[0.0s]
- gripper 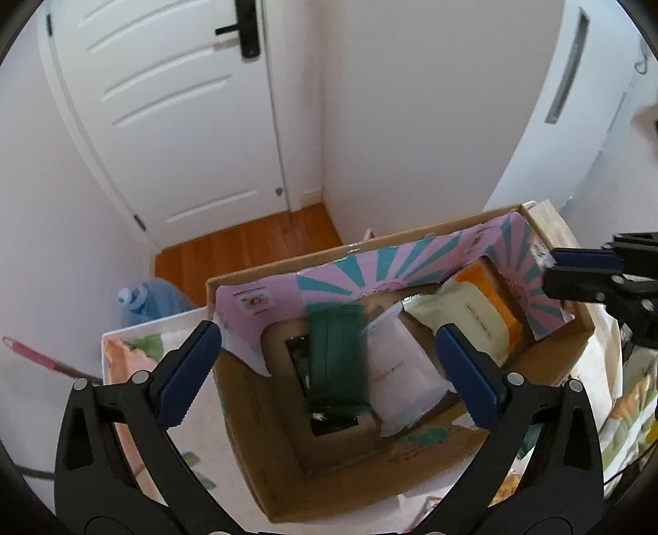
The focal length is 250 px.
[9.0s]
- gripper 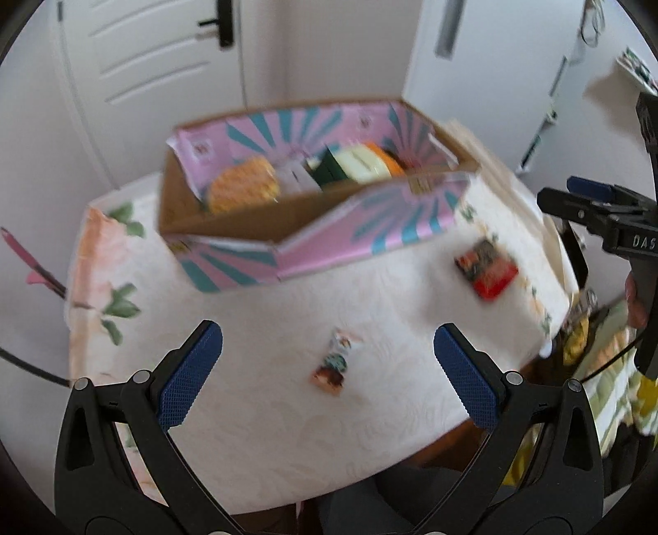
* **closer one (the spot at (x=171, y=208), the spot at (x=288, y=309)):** the spot at (x=171, y=208)
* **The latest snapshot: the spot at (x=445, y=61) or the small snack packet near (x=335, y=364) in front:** the small snack packet near (x=335, y=364)
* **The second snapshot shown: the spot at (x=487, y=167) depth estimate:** 14 in
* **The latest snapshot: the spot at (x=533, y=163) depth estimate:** 40 in
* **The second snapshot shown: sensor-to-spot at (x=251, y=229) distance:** 7 in
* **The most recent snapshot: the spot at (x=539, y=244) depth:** 12 in
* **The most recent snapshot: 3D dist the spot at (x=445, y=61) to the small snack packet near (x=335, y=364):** 20 in
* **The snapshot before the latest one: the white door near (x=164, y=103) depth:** 25 in
